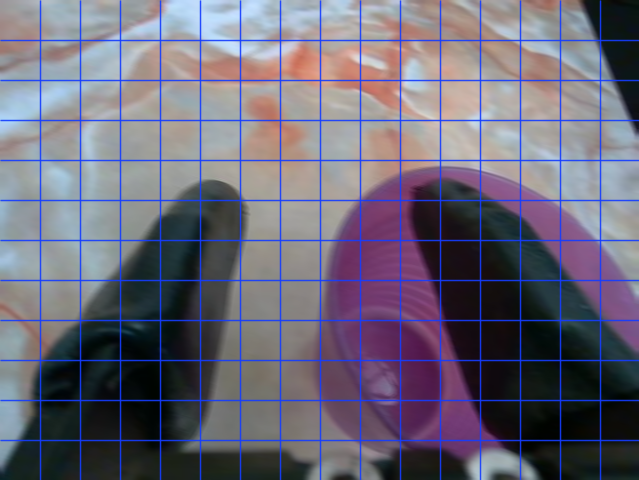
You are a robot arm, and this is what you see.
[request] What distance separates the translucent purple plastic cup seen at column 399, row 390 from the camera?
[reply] ~15.6cm
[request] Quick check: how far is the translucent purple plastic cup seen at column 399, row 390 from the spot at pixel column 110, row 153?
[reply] ~17.1cm
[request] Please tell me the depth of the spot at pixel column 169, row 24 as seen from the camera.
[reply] ~25.9cm
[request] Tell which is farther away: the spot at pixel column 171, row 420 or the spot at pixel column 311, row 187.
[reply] the spot at pixel column 311, row 187
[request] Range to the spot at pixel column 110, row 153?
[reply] ~19.6cm
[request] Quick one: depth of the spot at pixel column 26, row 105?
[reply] ~20.4cm
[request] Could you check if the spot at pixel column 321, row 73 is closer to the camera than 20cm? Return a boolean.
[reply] false
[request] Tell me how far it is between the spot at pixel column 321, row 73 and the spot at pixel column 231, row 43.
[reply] ~6.2cm
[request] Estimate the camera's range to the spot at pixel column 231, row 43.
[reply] ~25.8cm
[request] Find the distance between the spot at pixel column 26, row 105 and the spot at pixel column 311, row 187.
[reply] ~15.0cm
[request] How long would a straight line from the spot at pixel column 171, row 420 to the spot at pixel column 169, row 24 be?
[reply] ~26.4cm
